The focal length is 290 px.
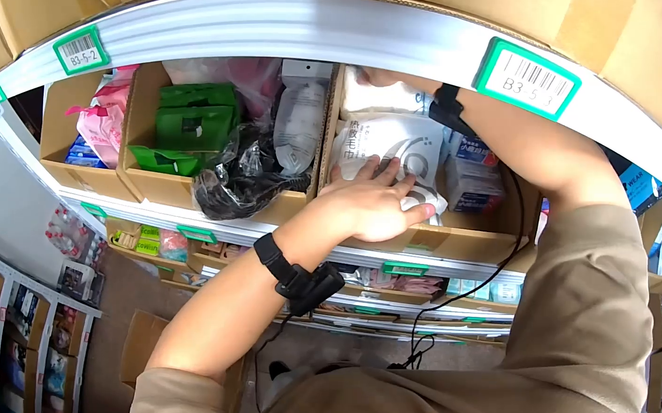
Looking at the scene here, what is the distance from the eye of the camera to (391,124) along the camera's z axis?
17.08 inches

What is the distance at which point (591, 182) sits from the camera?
162 mm

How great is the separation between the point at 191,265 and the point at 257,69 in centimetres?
51.4

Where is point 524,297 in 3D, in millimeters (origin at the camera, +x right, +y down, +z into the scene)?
(183, 85, 219)

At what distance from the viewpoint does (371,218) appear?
299mm

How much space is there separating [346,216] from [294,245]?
58mm

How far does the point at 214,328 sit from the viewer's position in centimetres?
24.0

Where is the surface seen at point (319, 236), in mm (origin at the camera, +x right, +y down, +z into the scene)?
(-11, 29, 280)

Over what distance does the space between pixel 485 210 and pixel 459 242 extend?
0.138m

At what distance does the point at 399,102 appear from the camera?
0.493 m

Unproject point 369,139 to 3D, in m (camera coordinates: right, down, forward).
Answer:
(0.060, -0.104, 0.438)

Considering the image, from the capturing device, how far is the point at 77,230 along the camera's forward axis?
130.2 cm

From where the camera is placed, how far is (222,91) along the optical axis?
0.414 m

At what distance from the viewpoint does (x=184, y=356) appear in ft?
0.744

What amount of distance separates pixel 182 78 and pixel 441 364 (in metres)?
1.706

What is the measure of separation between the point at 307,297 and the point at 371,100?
0.352 m

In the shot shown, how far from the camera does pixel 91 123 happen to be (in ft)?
1.061
